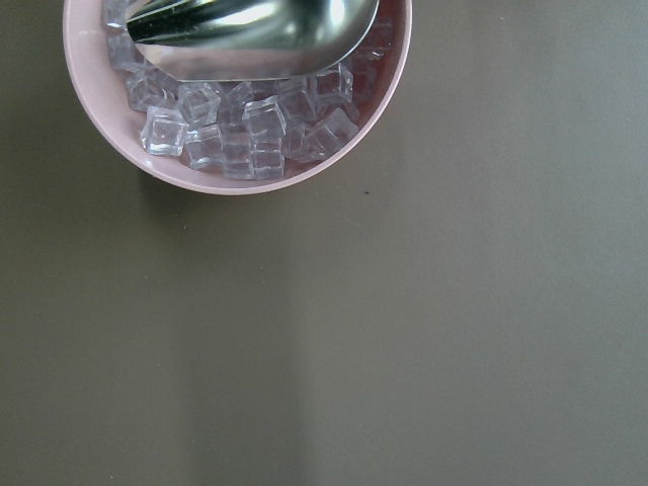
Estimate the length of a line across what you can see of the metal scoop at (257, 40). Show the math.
Real span ≈ 13.4 cm
Edge pixels: (135, 40), (360, 40)
Span in pixels = 360 - 135 = 225 px
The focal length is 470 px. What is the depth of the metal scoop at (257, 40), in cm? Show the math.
Distance from the camera = focal length × real span / span in pixels = 470 × 13.4 / 225 = 28.0 cm
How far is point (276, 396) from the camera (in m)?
0.360
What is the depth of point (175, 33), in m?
0.272
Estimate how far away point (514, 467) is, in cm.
34.9
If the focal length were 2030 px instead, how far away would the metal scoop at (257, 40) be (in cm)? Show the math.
Distance from the camera = focal length × real span / span in pixels = 2030 × 13.4 / 225 = 120.9 cm
